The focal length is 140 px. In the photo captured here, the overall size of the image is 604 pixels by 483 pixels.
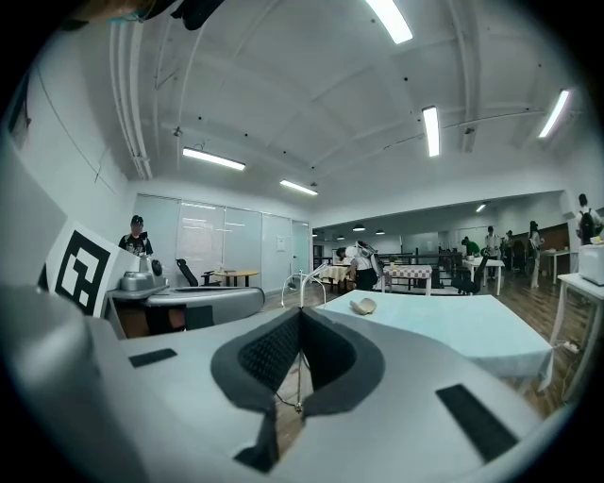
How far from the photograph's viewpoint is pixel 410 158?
9.631 feet

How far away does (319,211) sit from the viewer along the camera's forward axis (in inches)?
205.26

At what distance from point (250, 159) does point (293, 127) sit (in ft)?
4.712

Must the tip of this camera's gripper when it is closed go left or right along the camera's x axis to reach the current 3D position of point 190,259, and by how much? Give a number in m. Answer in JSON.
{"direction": "left", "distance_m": 2.449}

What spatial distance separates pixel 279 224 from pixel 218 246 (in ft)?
6.370

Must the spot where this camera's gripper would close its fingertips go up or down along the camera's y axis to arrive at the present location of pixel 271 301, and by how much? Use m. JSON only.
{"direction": "down", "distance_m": 1.412}

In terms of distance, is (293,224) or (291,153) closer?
(291,153)

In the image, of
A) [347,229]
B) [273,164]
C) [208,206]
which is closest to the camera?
[208,206]

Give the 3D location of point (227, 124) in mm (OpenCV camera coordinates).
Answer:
(-1457, -2295, 2182)

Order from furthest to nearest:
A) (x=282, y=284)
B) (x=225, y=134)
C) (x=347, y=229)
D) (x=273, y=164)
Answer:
(x=347, y=229)
(x=282, y=284)
(x=273, y=164)
(x=225, y=134)

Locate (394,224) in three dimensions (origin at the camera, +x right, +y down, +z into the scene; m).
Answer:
(4.054, -0.664, 5.499)

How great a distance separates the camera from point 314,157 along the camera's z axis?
3.470 meters

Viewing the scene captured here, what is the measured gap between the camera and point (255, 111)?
200.8 centimetres

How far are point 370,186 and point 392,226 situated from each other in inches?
111.40

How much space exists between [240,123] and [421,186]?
4.347 metres

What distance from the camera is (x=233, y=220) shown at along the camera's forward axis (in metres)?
3.451

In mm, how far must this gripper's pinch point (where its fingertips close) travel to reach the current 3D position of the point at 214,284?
3271

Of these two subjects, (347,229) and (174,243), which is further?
(347,229)

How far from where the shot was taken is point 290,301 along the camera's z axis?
3.149m

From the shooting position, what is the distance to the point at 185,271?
2.249m

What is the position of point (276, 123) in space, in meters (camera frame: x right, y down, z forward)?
(-0.480, -2.302, 2.335)

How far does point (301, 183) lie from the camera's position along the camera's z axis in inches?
180.33

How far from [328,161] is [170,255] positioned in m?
4.542

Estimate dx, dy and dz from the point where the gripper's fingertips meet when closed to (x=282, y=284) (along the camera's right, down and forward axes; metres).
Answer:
(-0.575, 1.356, 4.197)

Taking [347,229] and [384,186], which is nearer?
[384,186]

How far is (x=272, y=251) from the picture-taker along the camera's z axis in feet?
13.649

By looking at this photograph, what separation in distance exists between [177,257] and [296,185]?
10.388ft
